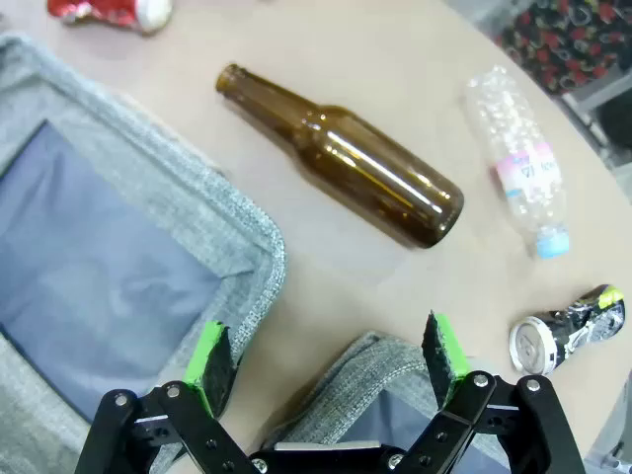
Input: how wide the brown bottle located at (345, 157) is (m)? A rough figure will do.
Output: Approximately 0.05 meters.
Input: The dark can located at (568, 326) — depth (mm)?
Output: The camera is 247 millimeters from the dark can located at (568, 326).
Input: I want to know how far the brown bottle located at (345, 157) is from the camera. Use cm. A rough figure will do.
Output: Close to 23 centimeters.
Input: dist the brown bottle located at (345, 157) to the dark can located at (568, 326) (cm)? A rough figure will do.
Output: It comes to 23 centimeters.
